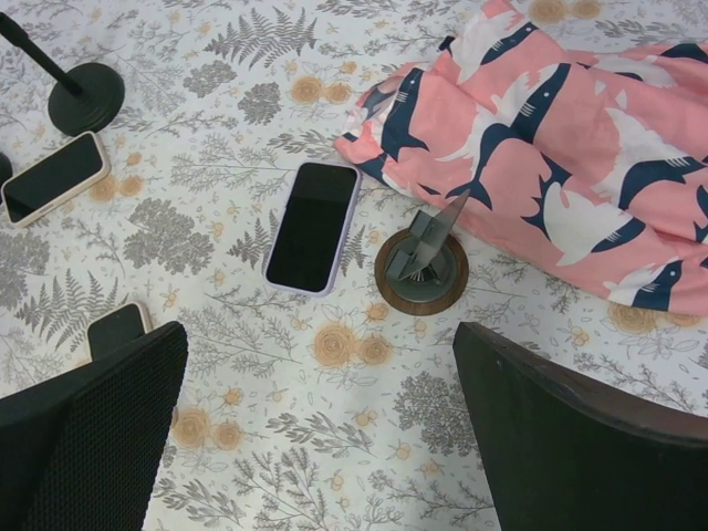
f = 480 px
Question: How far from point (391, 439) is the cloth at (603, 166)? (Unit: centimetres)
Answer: About 31.3 cm, straight-line.

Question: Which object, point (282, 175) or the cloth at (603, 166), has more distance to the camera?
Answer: Point (282, 175) is deeper.

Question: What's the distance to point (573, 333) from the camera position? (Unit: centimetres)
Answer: I'd say 45.4 cm.

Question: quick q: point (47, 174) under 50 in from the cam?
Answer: yes

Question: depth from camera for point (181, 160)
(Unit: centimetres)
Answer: Estimated at 58.7 cm.

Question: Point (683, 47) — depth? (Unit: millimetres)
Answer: Looks like 473 mm.

